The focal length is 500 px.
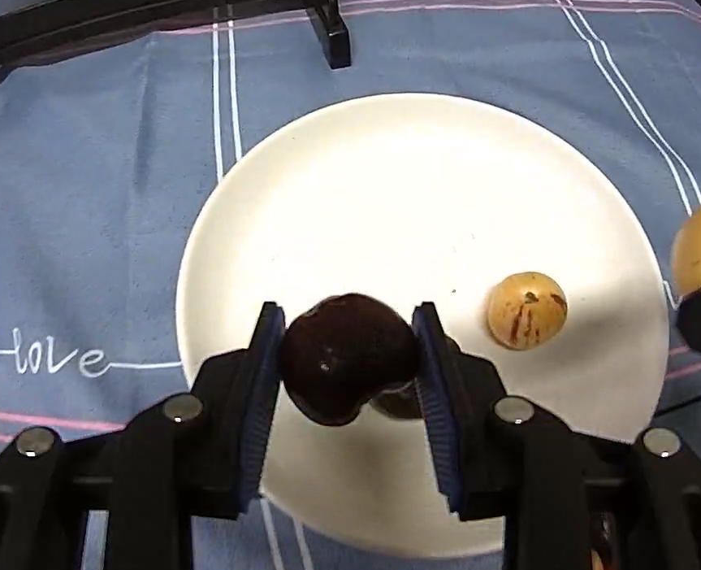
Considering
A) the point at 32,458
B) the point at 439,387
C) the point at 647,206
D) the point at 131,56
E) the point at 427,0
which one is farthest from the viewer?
the point at 427,0

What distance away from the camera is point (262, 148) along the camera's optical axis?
267 mm

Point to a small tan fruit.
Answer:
(527,308)

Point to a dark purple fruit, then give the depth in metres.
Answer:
(348, 353), 0.110 metres

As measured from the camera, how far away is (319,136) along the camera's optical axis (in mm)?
280

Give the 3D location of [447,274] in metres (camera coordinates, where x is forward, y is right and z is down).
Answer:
(0.269, 0.052, -0.005)

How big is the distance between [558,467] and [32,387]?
262 mm

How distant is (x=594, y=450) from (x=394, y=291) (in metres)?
0.190

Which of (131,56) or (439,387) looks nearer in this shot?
(439,387)

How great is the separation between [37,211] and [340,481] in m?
0.246

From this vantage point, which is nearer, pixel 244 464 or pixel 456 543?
pixel 244 464

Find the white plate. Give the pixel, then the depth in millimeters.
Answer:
(412, 176), 290 millimeters

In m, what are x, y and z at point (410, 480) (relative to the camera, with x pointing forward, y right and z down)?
(0.223, 0.028, 0.094)

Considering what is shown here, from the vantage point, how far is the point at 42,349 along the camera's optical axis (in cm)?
23.9

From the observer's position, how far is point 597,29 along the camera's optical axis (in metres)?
0.358

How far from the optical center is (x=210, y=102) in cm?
32.7

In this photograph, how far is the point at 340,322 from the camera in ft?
0.373

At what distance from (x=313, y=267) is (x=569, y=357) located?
0.480 ft

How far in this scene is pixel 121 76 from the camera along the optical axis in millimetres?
331

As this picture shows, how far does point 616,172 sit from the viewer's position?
0.988 ft
